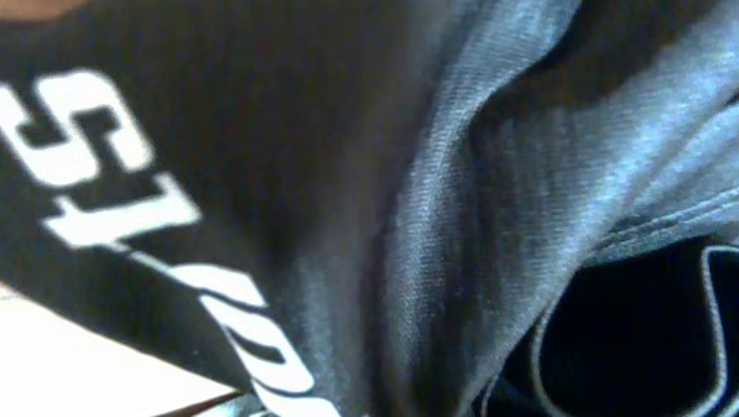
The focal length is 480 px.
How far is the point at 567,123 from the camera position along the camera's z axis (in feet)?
0.237

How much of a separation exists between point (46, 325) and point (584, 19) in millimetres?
98

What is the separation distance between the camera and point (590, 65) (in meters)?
0.072

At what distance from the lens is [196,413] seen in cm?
10.0

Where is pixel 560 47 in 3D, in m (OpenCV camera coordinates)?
(0.029, -0.024, 0.071)

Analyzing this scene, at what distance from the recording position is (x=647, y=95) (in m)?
0.072

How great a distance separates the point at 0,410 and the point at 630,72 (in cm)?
12.3

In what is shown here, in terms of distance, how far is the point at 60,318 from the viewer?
0.076 meters

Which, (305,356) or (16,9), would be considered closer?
(16,9)

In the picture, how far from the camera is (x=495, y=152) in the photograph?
0.242ft

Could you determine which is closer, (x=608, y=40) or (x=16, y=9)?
(x=16, y=9)

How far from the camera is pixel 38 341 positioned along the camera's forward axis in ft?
0.258

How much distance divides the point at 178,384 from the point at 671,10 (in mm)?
107

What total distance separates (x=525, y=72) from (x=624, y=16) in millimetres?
16

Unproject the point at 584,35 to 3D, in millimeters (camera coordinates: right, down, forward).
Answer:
(32, -26, 71)

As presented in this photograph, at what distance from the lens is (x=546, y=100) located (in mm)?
72

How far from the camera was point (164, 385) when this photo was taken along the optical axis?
9.3 cm

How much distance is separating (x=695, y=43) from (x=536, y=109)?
26 millimetres

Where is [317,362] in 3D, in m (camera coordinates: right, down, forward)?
(-0.008, 0.024, 0.076)

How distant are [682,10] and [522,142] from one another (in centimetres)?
3.0
